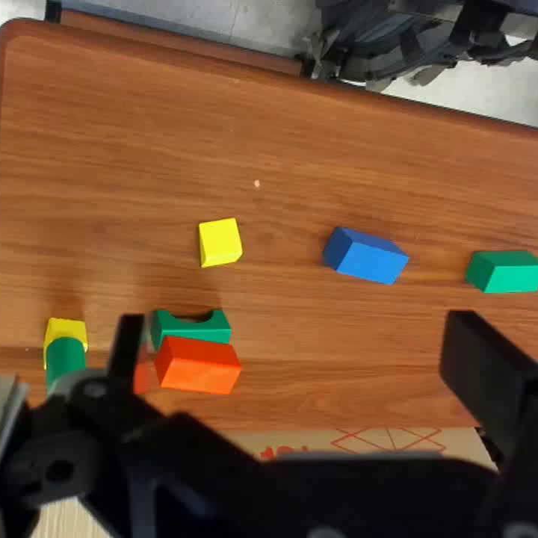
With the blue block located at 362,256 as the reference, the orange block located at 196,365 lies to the left in the picture.
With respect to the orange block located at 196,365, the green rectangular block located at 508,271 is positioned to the right in the frame.
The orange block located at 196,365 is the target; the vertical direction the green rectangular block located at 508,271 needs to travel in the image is down.
